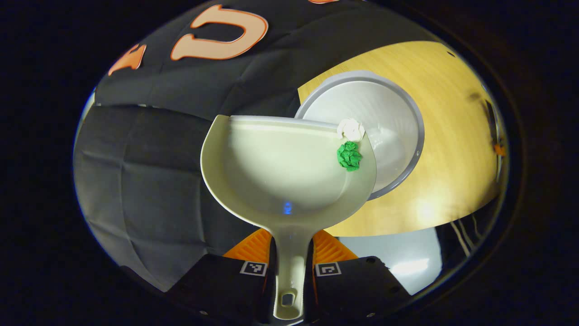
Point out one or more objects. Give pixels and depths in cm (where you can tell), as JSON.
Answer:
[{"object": "dustpan", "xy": [280, 172], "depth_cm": 15.9}, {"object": "table", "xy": [452, 181]}]

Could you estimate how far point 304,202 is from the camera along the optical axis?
14.9 cm

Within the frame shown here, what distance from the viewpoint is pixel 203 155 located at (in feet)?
0.419

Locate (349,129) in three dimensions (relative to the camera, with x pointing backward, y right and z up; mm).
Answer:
(-159, 74, 50)

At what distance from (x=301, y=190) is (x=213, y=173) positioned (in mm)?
96

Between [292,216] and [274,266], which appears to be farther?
[292,216]

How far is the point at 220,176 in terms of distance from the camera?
0.144 meters

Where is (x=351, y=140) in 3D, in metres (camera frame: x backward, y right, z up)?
(-0.165, 0.078, 0.036)

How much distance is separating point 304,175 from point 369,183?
0.236 ft

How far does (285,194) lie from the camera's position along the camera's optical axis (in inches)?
5.97

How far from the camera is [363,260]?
62mm

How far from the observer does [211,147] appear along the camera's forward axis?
0.467 feet

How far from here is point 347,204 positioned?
0.438 ft

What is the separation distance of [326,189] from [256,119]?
126 mm

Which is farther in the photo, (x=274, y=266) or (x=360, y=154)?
(x=360, y=154)

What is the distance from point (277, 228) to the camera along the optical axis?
10.9 cm

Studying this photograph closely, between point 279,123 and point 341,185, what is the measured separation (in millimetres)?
111
